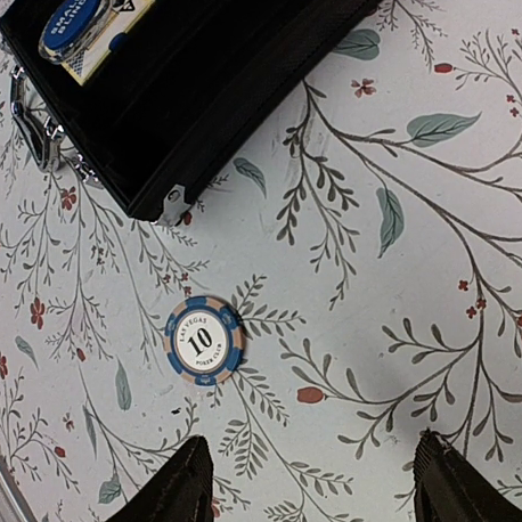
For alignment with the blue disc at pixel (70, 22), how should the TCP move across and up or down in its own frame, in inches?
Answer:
5.7 to the left, 5.6 up
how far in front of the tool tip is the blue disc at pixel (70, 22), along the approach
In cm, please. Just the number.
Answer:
15.8
